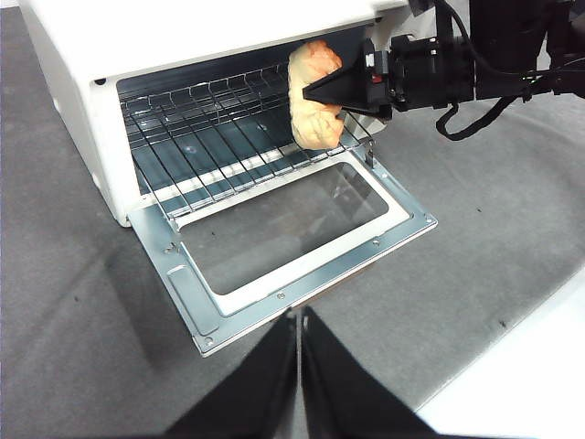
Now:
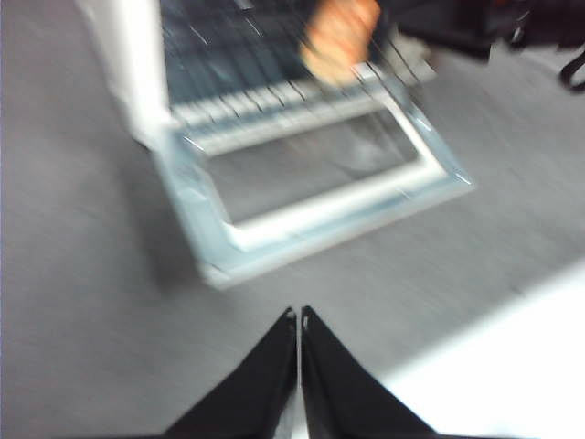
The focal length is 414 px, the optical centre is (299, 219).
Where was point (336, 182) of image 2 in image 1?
[311, 237]
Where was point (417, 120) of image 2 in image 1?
[374, 169]
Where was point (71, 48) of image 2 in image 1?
[51, 147]
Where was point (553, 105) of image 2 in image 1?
[501, 141]
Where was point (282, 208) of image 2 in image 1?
[263, 268]
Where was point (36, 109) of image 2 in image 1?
[20, 207]
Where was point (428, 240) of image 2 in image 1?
[405, 279]
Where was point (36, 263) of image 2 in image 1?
[28, 355]
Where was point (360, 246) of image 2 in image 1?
[341, 294]
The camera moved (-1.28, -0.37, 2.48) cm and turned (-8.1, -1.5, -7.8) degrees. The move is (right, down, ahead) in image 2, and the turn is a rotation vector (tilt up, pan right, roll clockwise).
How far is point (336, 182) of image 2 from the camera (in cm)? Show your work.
Match in image 1: (311, 237)
Lens distortion: small
Without the rotation = (311, 237) rotated by (8.1, 1.5, 7.8) degrees = (323, 181)
Parallax in x = 323 − 336 = -13 px
Pixels from centre = 323 − 299 = 24 px
Depth = (focal length × move right − pixels from centre × move ahead) ÷ parallax = (414 × (-1.28) − 24 × 2.48) ÷ (-13) = (-529.92 − 59.52) ÷ (-13) = -589.44 ÷ (-13) = 45.3 cm
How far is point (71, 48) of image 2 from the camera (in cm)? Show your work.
Match in image 1: (51, 147)
Lens distortion: small
Without the rotation = (51, 147) rotated by (8.1, 1.5, 7.8) degrees = (72, 53)
Parallax in y = 53 − 48 = 5 px, too small to triangulate
Estimated depth ≈ 45.4 cm
